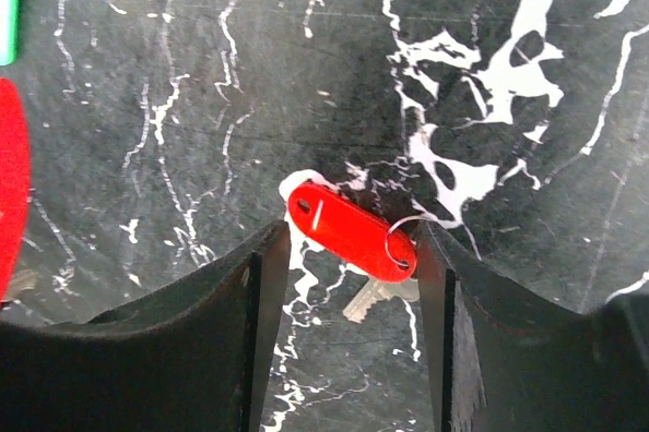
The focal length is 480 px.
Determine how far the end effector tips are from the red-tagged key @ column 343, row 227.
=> roughly 0.2 in
